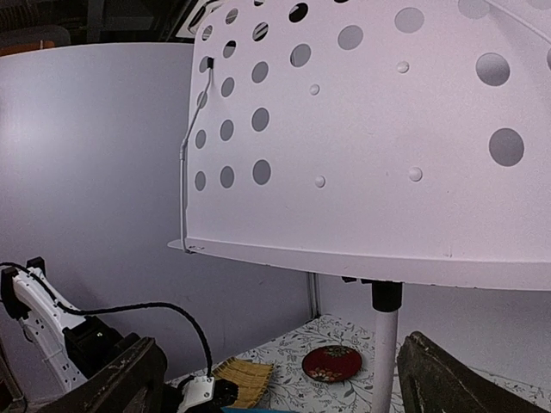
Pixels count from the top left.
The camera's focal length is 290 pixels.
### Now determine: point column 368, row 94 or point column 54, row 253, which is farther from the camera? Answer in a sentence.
Comparing point column 368, row 94 with point column 54, row 253, the object at greater depth is point column 54, row 253.

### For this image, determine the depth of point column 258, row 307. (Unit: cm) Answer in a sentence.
Point column 258, row 307 lies at roughly 91.3cm from the camera.

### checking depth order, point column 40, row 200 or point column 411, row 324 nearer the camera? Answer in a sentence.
Between point column 411, row 324 and point column 40, row 200, the nearer to the camera turns out to be point column 40, row 200.

